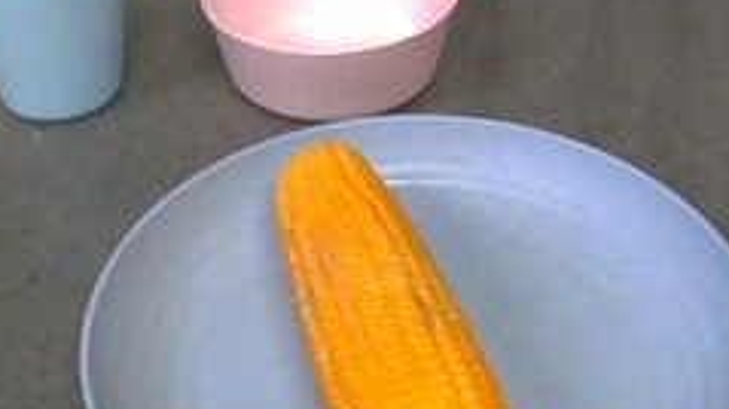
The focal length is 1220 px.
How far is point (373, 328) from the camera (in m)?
0.373
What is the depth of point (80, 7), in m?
0.529
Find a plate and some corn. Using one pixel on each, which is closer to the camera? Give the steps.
Plate: at (611, 303), depth ~ 44.0 cm
Corn: at (413, 398), depth ~ 35.0 cm
Depths: 35.0 < 44.0
Closer to the camera: corn
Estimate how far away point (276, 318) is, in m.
0.436
